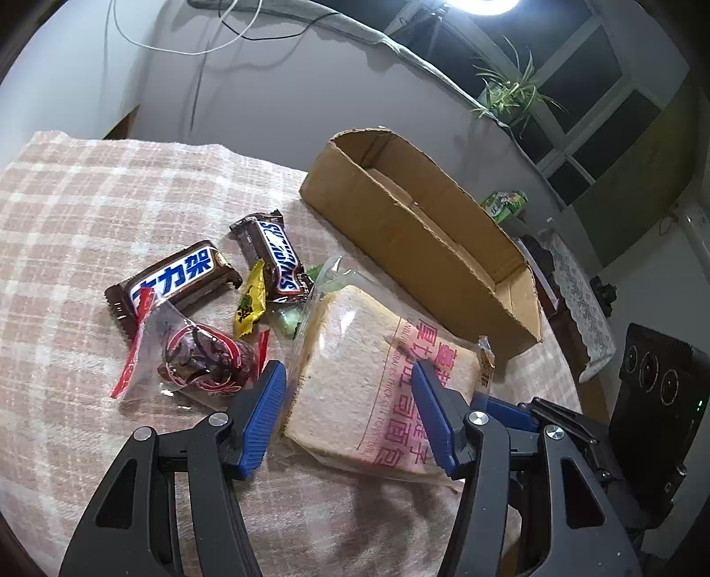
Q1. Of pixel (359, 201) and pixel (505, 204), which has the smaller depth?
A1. It looks like pixel (359, 201) is nearer.

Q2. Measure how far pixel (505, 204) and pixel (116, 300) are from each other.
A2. Close to 39.6 inches.

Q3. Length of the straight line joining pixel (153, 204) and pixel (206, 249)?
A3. Just about 2.7 inches.

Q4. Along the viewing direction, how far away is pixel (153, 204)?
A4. Approximately 5.7 inches.

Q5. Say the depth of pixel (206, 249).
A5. It's about 5.3 inches away.

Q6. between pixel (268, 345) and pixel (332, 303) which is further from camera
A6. Pixel (268, 345) is more distant.

